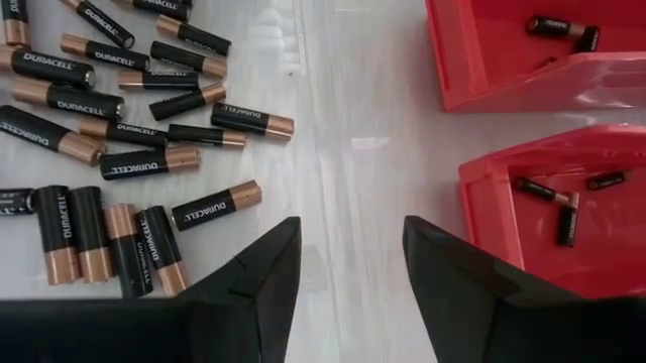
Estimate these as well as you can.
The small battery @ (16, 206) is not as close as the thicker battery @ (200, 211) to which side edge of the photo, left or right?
right
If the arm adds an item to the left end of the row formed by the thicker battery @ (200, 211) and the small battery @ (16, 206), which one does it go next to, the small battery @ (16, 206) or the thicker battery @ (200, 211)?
the small battery
